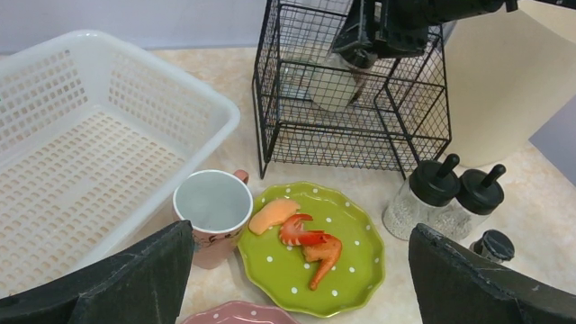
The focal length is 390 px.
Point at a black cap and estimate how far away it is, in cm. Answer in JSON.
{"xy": [435, 183], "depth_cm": 49.1}
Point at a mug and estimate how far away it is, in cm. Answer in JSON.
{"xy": [212, 200], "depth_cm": 44.8}
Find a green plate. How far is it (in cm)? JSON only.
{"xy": [278, 272], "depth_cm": 47.4}
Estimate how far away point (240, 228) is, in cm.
39.2
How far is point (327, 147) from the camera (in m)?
0.645
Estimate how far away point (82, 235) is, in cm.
44.7
